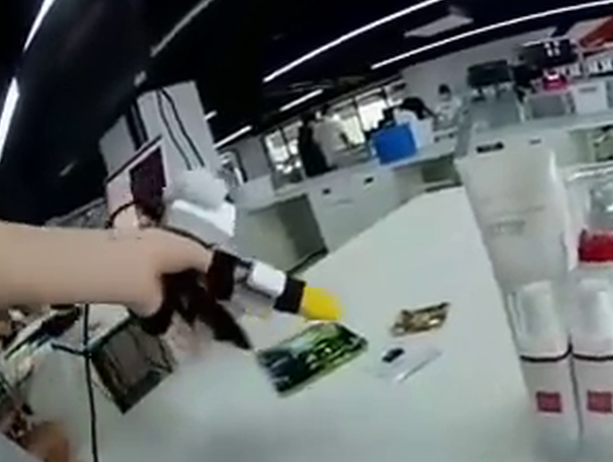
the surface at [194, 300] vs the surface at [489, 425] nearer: surface at [489, 425]
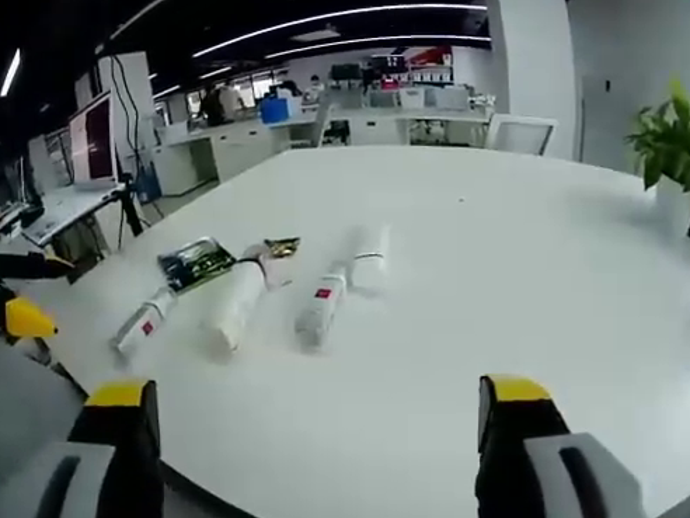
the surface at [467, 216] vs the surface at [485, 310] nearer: surface at [485, 310]
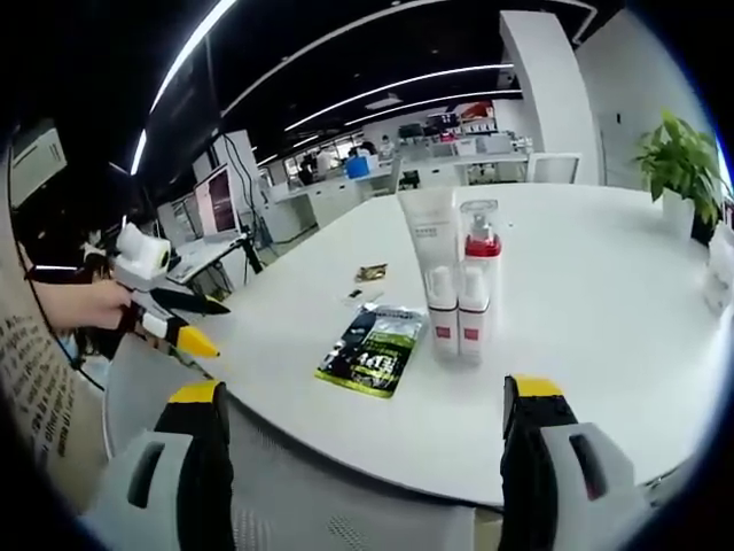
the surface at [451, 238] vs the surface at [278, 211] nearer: surface at [451, 238]
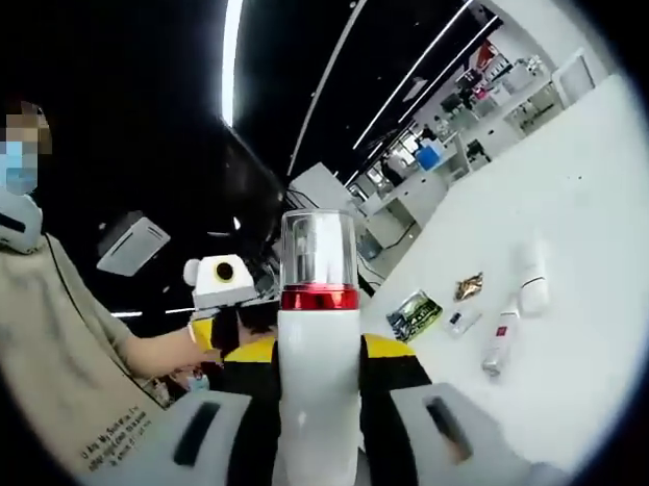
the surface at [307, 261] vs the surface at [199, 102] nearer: surface at [307, 261]
